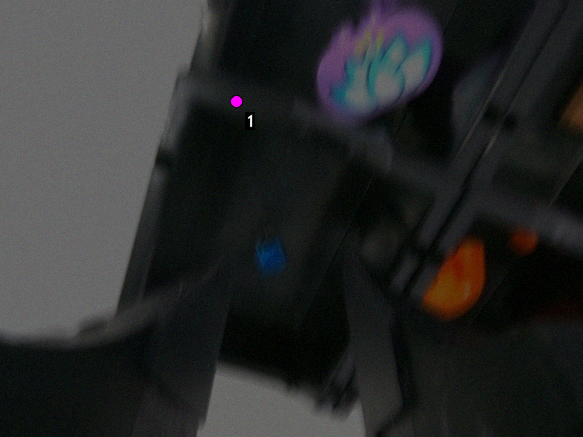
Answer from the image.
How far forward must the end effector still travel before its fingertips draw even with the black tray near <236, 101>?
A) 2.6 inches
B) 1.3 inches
B) 1.3 inches
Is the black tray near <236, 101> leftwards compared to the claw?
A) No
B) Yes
B) Yes
